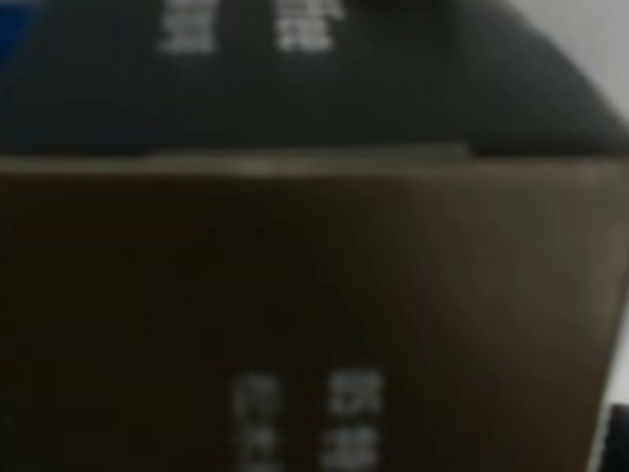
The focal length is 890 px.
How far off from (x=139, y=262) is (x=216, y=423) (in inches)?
0.40

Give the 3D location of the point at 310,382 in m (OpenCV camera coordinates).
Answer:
(0.000, 0.007, 0.044)

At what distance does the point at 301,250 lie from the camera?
4.0 centimetres

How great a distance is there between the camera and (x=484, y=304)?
42 mm

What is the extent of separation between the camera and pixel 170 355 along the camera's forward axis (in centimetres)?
4.3

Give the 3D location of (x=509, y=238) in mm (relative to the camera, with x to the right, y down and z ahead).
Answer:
(9, 0, 40)

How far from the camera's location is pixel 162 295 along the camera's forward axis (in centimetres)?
4.1

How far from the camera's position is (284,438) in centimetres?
4.6

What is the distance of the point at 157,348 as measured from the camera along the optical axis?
4.2cm

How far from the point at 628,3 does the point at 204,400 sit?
78mm

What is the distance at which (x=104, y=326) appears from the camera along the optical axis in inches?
1.63

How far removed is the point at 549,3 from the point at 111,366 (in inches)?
3.00

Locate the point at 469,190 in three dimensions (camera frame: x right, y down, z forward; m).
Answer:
(0.007, -0.002, 0.039)

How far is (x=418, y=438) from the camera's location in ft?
0.151

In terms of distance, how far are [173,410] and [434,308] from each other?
14 millimetres

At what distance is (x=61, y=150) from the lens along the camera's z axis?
0.038m
